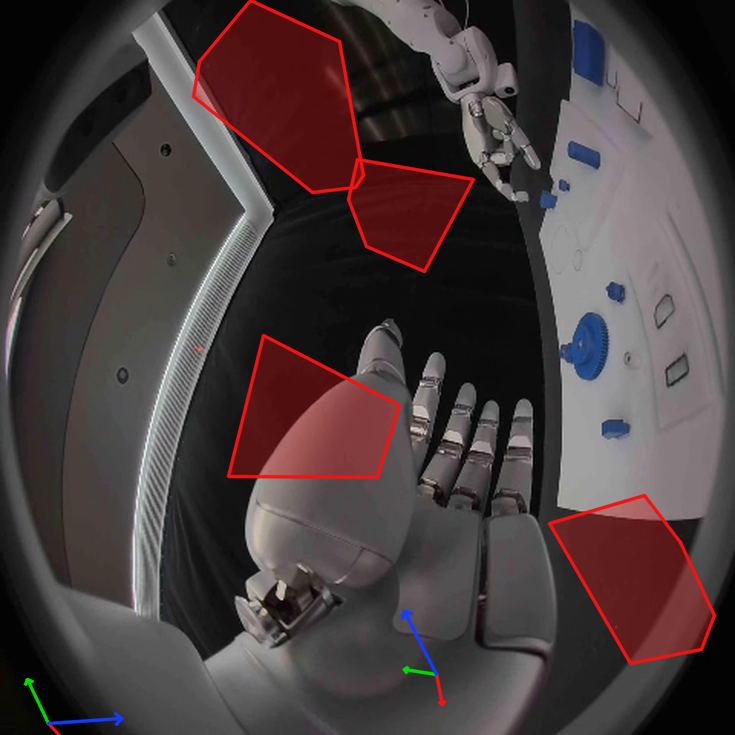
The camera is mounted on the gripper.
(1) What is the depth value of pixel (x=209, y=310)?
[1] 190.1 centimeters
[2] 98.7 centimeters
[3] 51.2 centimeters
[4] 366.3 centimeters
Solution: [2] 98.7 centimeters
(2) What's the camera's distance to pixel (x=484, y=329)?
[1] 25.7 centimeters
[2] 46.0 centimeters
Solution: [2] 46.0 centimeters
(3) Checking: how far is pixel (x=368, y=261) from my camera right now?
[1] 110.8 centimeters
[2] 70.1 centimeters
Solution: [2] 70.1 centimeters
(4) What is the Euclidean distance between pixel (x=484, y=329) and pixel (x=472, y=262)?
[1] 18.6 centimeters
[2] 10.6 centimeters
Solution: [1] 18.6 centimeters
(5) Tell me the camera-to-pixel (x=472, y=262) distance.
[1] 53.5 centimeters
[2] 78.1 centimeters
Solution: [1] 53.5 centimeters
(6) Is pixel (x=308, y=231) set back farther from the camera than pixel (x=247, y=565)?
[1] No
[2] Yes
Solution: [2] Yes
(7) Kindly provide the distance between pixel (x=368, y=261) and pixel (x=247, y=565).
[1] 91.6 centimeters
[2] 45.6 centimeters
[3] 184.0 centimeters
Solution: [1] 91.6 centimeters
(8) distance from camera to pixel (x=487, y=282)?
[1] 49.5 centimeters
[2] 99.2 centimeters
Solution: [1] 49.5 centimeters
